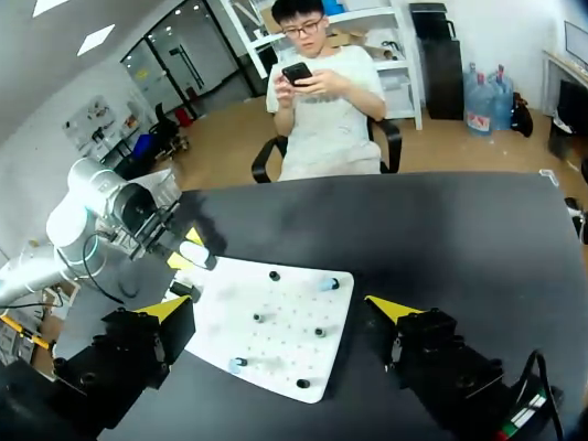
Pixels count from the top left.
<question>which one is more distant the spot at pixel <167, 116> or the spot at pixel <206, 182>
Answer in JSON.</question>
<answer>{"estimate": "spot at pixel <167, 116>"}</answer>
<question>Which is the closer of the two, the spot at pixel <158, 143> or the spot at pixel <140, 116>? Answer in JSON.</question>
<answer>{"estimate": "spot at pixel <158, 143>"}</answer>
<question>From the camera, how far is the spot at pixel <149, 58>, in metres? Answer in JSON.</question>
<answer>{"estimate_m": 2.96}</answer>
<question>How far apart, point to point, are the spot at pixel <206, 182> and the spot at pixel <140, 116>, in metres? Answer in JSON.</question>
<answer>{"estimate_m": 3.10}</answer>
